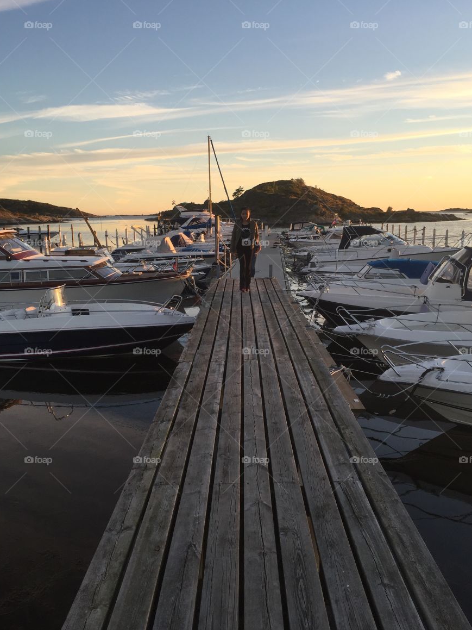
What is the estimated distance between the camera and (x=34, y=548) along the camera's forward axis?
18.4 feet

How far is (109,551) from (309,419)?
247cm

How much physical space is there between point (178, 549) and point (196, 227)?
126 feet

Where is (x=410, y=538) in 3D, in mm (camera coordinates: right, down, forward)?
(1051, 1341, 3121)

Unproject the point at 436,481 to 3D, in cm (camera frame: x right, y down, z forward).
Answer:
(265, 220, 685)

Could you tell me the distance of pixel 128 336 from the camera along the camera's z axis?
11844 mm

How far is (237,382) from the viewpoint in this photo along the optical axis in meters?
6.17

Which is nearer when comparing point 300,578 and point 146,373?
point 300,578

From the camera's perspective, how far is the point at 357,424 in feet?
15.9

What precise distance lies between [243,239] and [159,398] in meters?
3.76

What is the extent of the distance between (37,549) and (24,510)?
3.13 ft

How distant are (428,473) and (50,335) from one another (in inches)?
327

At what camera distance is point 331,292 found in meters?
14.5

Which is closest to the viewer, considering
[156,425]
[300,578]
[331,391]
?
[300,578]

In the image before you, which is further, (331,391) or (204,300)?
(204,300)

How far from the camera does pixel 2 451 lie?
8115 mm

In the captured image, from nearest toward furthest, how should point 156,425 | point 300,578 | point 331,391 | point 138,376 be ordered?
1. point 300,578
2. point 156,425
3. point 331,391
4. point 138,376

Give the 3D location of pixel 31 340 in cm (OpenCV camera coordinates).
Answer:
(-452, 55, 1168)

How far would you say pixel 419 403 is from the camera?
27.8 ft

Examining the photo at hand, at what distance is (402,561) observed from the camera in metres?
2.91

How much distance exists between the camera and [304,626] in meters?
2.48

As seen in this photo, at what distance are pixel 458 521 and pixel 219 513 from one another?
387 centimetres
